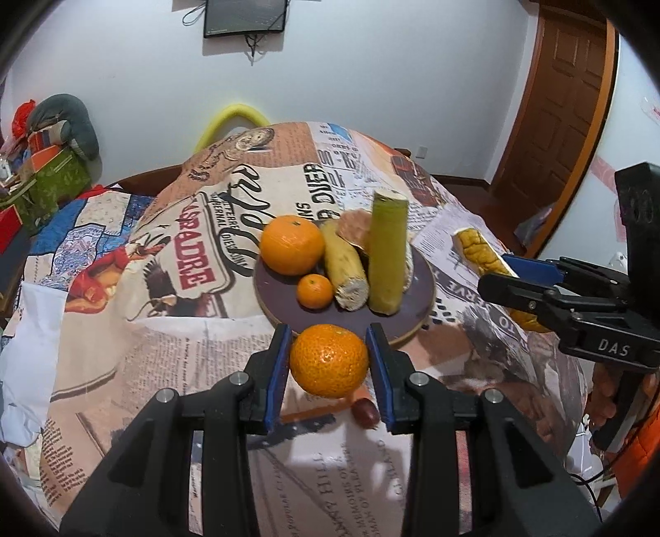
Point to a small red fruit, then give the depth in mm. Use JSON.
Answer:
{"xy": [365, 411], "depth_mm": 167}

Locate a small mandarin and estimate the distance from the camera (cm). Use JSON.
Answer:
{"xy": [314, 290], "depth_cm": 23.1}

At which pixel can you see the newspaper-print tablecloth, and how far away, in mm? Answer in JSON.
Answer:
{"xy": [186, 339], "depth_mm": 195}

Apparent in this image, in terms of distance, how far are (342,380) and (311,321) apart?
0.14m

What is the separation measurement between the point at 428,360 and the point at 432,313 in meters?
0.06

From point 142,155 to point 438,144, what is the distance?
200.1 centimetres

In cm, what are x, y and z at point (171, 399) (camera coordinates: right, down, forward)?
(-5.0, 4.2, 6.0)

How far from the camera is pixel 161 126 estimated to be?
99.1cm

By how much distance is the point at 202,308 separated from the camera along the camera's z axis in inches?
8.56

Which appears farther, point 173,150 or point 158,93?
point 173,150

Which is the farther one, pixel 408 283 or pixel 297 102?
pixel 297 102

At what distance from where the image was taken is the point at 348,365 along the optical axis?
3.91 inches

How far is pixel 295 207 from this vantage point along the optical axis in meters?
0.38

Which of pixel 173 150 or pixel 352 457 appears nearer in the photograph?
pixel 352 457

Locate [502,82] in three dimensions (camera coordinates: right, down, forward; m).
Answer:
(1.370, -1.471, 1.268)

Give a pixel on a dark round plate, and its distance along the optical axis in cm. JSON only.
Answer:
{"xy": [274, 289], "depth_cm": 25.1}

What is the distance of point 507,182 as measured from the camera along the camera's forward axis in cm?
174.8

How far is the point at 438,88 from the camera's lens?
1283 millimetres

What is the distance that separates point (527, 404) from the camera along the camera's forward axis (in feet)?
0.55

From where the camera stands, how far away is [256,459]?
0.14 metres

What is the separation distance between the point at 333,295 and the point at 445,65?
1791 mm
